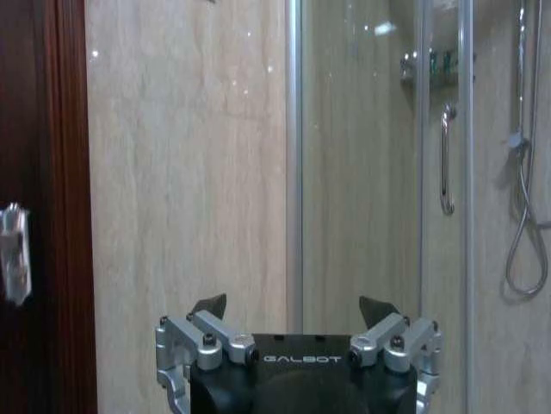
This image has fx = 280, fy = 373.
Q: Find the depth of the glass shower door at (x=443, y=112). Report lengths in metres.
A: roughly 0.532 metres
